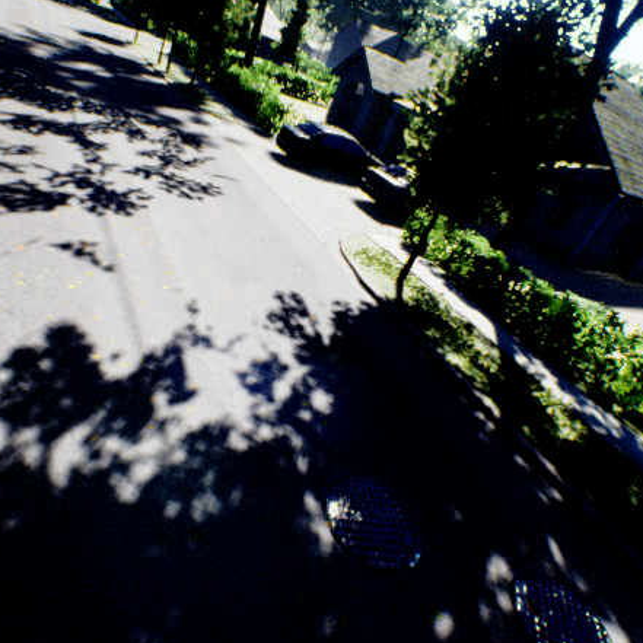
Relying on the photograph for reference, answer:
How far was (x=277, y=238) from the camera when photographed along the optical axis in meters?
10.8

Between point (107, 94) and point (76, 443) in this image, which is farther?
point (107, 94)

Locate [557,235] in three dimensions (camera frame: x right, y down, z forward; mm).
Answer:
(10096, -3821, 20863)

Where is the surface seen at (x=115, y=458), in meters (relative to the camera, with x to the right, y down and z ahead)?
(-2.03, 1.33, 4.56)

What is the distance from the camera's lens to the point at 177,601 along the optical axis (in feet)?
12.6

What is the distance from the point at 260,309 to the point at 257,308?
0.06 meters

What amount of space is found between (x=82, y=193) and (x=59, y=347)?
16.0 ft

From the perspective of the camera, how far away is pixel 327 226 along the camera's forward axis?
42.1 ft

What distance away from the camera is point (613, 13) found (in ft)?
34.8

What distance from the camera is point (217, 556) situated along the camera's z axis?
4.26m

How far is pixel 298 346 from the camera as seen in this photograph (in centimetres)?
749

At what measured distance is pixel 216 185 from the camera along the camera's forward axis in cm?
1224

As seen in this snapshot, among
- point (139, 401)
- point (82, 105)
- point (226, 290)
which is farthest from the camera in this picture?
point (82, 105)

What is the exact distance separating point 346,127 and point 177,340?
27812mm

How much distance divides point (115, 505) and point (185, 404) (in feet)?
4.85

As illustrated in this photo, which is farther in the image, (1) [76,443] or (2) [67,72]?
(2) [67,72]

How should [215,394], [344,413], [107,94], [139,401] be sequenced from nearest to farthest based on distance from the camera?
1. [139,401]
2. [215,394]
3. [344,413]
4. [107,94]

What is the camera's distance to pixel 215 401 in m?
5.74

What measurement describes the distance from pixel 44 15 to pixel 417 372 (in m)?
34.1

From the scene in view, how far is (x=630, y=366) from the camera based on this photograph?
9716 millimetres

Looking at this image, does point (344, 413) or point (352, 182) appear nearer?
point (344, 413)

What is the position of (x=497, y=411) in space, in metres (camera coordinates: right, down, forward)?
(2.83, 1.42, 8.08)

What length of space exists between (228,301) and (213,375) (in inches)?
76.8
